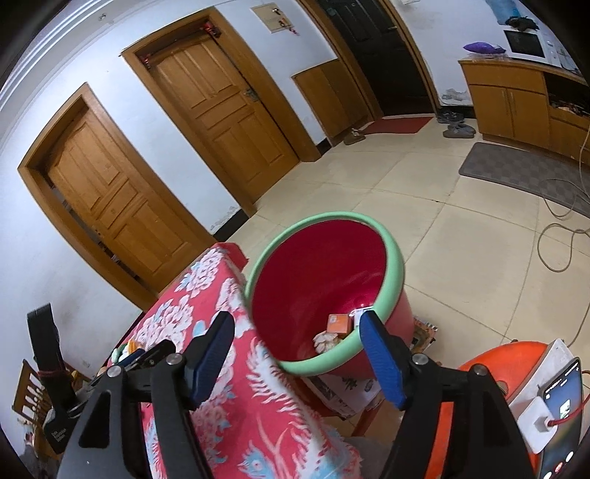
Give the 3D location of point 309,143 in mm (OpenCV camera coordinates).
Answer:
(136, -1135, 2078)

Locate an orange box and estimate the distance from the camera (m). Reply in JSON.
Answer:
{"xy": [338, 324], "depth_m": 0.448}

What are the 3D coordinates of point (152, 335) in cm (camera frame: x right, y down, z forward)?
(-31.7, 17.4, 40.3)

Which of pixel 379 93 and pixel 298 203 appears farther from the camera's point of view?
pixel 379 93

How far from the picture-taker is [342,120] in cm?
212.9

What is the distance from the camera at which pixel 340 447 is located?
0.155 m

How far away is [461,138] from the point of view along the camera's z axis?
116.3cm

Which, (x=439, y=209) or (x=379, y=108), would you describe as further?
(x=379, y=108)

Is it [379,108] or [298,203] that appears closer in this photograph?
[298,203]

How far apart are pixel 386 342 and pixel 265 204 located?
2.038 meters

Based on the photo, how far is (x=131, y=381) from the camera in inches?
2.45

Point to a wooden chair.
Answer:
(33,390)

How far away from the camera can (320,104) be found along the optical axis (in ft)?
6.362

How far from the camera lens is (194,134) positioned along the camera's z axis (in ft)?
4.948

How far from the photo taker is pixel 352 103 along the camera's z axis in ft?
6.863

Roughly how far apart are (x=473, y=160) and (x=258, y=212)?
1.751 metres

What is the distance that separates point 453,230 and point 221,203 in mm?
1713

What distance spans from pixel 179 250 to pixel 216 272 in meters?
1.829

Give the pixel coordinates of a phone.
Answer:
(564,401)

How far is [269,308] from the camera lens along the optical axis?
1.258ft
